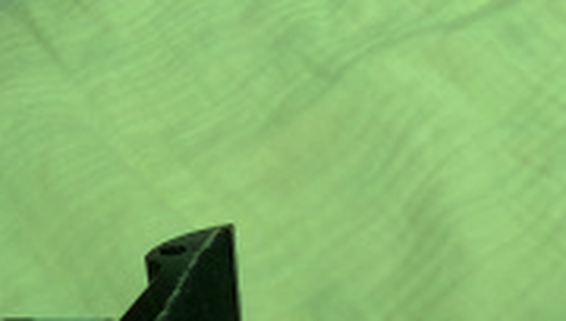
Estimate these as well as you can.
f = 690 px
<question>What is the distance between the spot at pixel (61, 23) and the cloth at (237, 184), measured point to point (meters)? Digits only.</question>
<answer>0.13</answer>
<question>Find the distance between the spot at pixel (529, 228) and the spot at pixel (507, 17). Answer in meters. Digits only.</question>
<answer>0.10</answer>
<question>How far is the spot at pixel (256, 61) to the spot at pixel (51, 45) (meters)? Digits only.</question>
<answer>0.09</answer>
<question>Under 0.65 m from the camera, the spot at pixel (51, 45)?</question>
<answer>Yes</answer>
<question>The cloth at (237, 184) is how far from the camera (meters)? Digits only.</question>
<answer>0.22</answer>
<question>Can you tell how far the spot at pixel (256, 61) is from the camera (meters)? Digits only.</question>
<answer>0.26</answer>
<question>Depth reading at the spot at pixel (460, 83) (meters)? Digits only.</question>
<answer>0.23</answer>
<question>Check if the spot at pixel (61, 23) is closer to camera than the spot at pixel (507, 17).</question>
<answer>No</answer>
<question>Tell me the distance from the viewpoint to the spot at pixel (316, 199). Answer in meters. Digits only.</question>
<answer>0.21</answer>
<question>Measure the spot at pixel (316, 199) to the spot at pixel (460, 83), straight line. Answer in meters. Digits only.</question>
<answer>0.07</answer>
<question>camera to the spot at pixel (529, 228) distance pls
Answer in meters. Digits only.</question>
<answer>0.18</answer>
